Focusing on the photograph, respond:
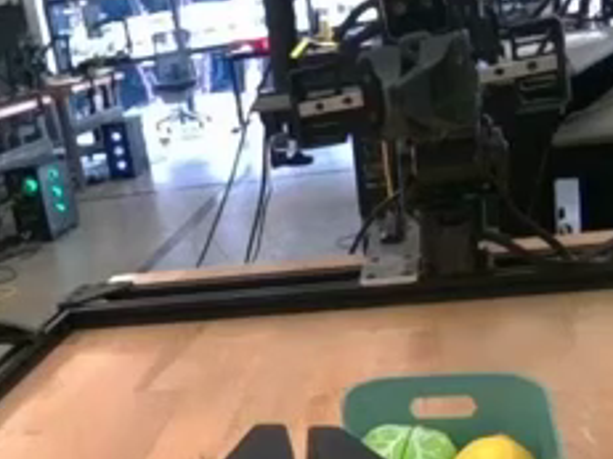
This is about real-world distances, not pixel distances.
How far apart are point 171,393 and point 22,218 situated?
181.34 inches

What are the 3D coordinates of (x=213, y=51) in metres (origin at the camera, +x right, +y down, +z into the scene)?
(-0.569, -1.050, 5.235)

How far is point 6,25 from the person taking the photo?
497.7 cm

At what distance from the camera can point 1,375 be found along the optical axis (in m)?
0.69

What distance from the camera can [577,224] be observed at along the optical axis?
3.903 feet

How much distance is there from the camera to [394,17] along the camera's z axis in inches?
24.33

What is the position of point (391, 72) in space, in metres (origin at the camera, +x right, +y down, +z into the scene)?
(0.053, -0.100, 0.582)

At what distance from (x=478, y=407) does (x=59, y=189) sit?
476.9 cm

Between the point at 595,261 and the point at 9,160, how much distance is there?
4538 mm

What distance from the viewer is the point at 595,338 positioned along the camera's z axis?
0.65 m

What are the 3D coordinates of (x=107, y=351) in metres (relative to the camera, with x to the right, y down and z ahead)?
(-0.180, 0.110, 0.757)

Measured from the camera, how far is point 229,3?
17.587 feet

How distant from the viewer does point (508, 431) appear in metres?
0.45

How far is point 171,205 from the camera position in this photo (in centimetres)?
510.7

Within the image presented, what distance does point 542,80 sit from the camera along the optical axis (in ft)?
2.04

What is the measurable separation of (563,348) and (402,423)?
0.21 metres

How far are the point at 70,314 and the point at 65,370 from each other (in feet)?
0.39

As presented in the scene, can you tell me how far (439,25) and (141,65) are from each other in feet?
16.37
